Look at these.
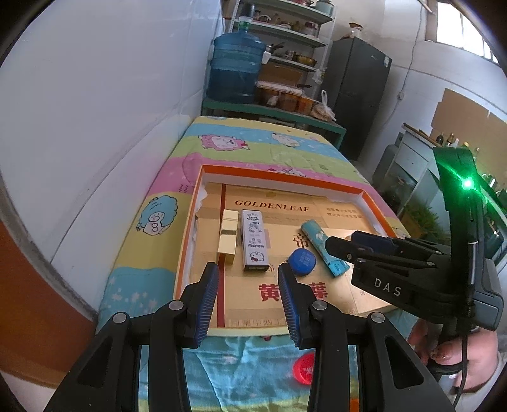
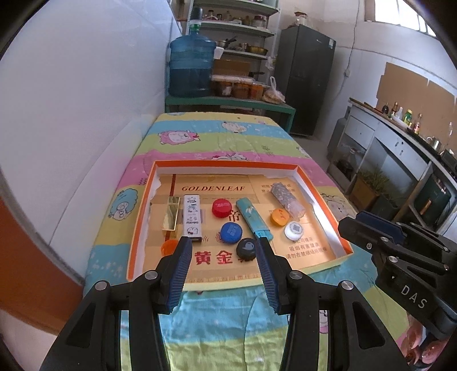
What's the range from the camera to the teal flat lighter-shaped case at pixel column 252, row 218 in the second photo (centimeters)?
25.7 cm
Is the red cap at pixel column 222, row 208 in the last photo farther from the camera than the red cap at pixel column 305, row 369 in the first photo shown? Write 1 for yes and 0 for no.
1
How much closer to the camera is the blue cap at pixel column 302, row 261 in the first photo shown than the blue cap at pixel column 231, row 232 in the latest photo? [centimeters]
3.2 cm
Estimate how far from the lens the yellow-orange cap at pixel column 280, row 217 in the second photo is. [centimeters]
26.6 cm
